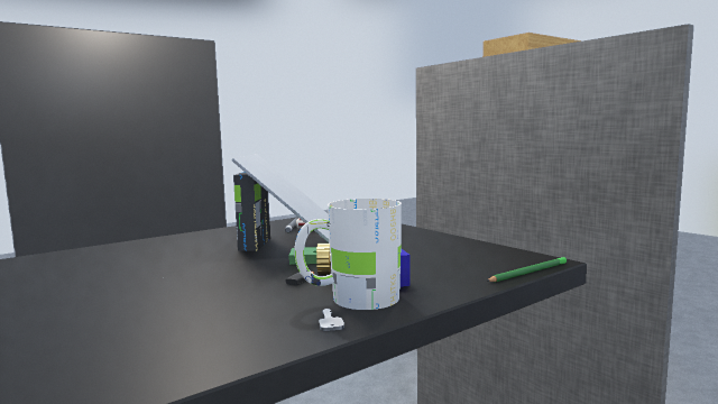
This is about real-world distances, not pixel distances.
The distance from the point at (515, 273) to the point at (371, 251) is 20.7 cm.
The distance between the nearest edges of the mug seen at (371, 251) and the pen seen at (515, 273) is 11.0 cm.
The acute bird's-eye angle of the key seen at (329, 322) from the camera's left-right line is 79°.
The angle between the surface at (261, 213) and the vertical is 0°.
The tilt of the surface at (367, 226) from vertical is 1°.
